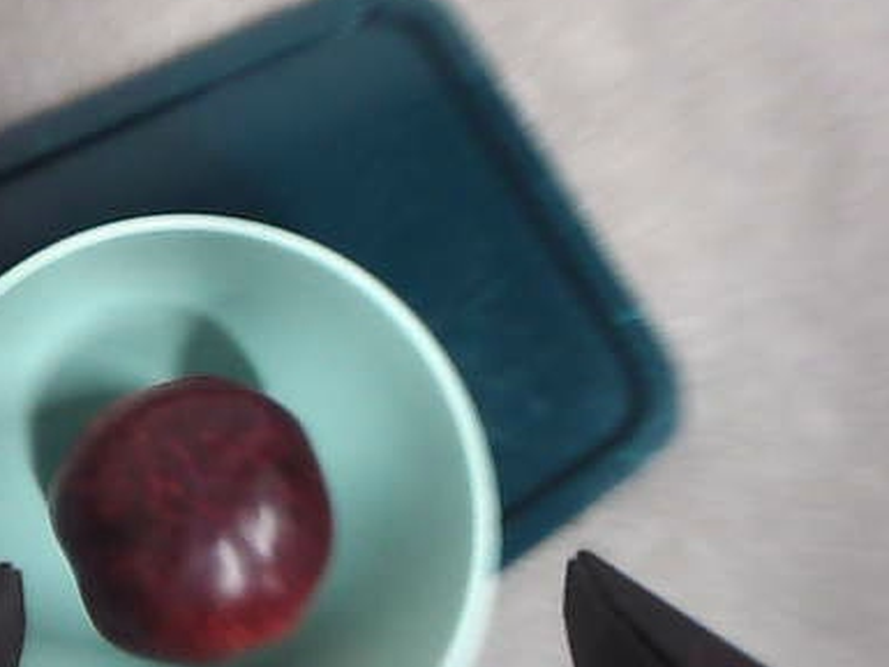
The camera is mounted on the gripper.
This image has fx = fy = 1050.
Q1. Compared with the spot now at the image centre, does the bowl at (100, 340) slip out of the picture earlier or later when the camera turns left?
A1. later

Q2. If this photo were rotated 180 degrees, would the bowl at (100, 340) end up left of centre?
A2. no

